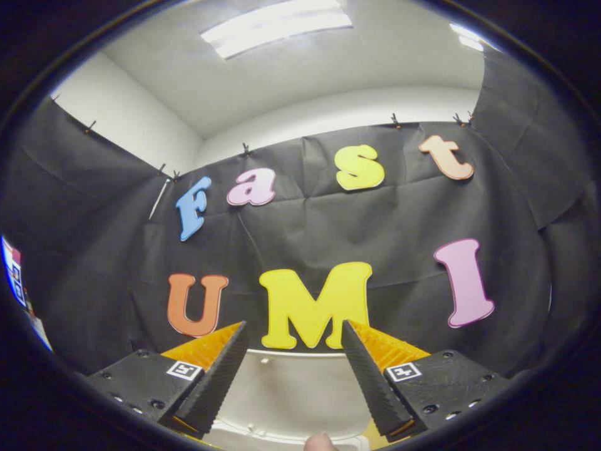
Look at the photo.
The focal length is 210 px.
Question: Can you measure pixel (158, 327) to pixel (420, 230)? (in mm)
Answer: Looks like 1071mm.

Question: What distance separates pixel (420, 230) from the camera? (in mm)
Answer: Approximately 519mm.

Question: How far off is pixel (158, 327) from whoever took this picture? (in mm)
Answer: 577mm.

